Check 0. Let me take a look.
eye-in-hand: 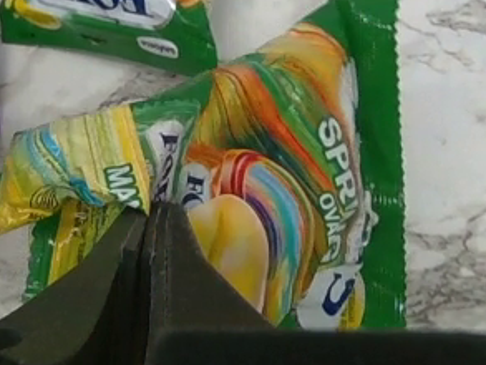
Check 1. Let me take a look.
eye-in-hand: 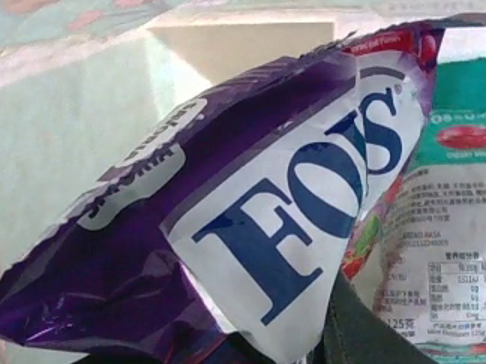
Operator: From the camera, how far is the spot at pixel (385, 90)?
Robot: ~120 millimetres
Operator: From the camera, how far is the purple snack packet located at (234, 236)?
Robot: ~95 millimetres
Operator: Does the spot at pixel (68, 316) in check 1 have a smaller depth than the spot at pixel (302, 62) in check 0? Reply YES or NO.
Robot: YES
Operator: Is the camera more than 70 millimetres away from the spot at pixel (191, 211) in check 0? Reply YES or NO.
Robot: YES
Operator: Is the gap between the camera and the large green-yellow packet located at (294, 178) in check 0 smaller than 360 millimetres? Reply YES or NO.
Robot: YES
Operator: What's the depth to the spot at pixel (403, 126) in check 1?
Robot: ~121 millimetres
